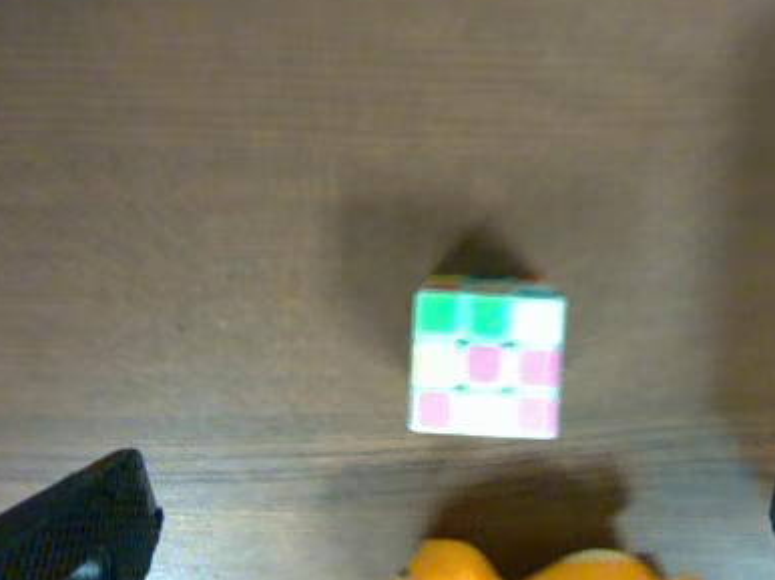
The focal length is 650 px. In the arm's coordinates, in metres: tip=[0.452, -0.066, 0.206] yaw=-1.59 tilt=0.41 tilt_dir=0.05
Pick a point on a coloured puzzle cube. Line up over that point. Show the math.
Coloured puzzle cube: at (484, 320)
Where the gripper would land: (480, 321)
Gap right in the image: about 0.002 m
Gap up in the image: about 0.001 m
Image right, in the arm's axes = (cos(yaw), sin(yaw)) = (cos(-1.59), sin(-1.59)) = (-0.019, -1.000)
Image up, in the arm's axes = (-sin(yaw), cos(yaw)) = (1.000, -0.019)
Move = gap right * image right + gap up * image up = 0.002 * (-0.019, -1.000) + 0.001 * (1.000, -0.019) = (0.001, -0.002) m
Goal = tip + move = (0.452, -0.066) + (0.001, -0.002) = (0.453, -0.068) m
Length of the move = sqrt(0.001^2 + (-0.002)^2) = 0.002 m
Lined up before the move (within 0.02 m)? 0.002 < 0.02, so yes
